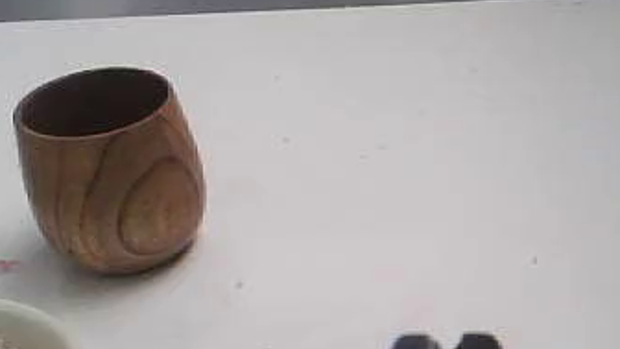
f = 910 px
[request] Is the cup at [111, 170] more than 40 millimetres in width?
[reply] Yes
